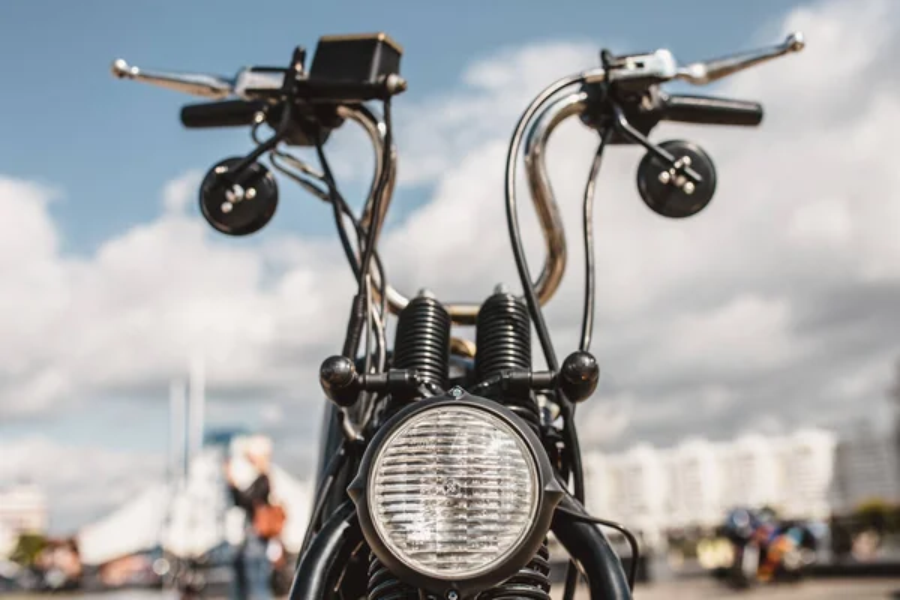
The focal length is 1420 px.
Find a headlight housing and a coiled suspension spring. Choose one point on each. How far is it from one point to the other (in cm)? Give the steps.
Headlight housing: pixel (455, 494), depth: about 108.3 cm
Coiled suspension spring: pixel (506, 347), depth: about 126.7 cm
Difference in the image plane: about 11.6 cm
Depth difference = 126.7 - 108.3 = 18.4 cm
Total distance = sqrt(difference in the image plane^2 + depth difference^2) = sqrt(11.6^2 + 18.4^2) = 21.8 cm
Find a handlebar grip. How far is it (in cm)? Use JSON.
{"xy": [711, 110], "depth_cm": 152.7}
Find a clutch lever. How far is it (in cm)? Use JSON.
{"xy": [207, 81], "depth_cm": 151.5}
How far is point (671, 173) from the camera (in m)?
1.460
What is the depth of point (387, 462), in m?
1.094
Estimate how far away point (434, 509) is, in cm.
108.4
